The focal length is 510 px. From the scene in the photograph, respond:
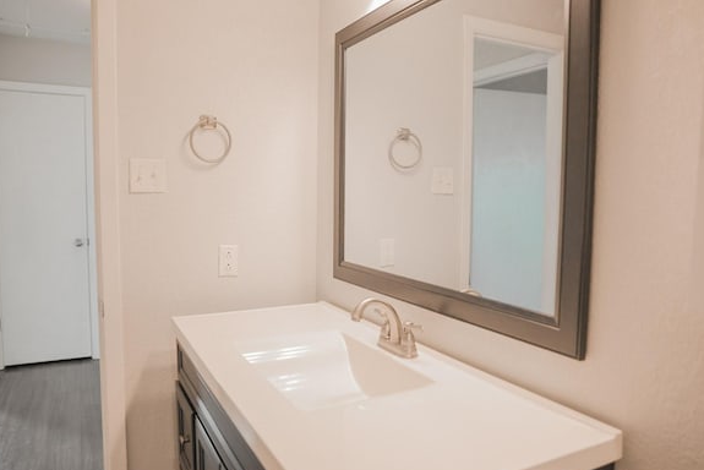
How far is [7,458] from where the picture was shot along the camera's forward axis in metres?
2.43

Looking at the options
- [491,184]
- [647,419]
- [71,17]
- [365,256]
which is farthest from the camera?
[71,17]

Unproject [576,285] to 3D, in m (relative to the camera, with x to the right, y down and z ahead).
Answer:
(0.41, 0.09, 0.93)

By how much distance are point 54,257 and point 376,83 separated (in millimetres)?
3262

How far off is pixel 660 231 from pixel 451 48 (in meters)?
0.71

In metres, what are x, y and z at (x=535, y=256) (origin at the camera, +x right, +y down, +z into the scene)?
(0.37, 0.04, 1.03)

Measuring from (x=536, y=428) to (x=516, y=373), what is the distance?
0.68 ft

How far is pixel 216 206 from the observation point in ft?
5.83

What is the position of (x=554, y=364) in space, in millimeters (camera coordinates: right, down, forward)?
(395, 252, 995)

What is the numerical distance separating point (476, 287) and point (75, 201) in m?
3.58

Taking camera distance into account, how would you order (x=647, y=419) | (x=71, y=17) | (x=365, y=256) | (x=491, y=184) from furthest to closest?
1. (x=71, y=17)
2. (x=365, y=256)
3. (x=491, y=184)
4. (x=647, y=419)

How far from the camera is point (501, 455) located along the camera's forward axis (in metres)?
0.78

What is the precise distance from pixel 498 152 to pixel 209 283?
1.11 meters

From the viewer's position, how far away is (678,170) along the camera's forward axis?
0.79 m

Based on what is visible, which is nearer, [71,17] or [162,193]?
[162,193]

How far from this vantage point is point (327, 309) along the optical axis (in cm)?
179

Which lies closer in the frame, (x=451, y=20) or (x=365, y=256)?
(x=451, y=20)

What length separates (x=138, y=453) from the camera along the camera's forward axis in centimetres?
172

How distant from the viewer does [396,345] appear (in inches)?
50.8

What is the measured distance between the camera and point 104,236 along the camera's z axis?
162 centimetres

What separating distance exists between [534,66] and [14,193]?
3.85 m

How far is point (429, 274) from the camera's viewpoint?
1371mm
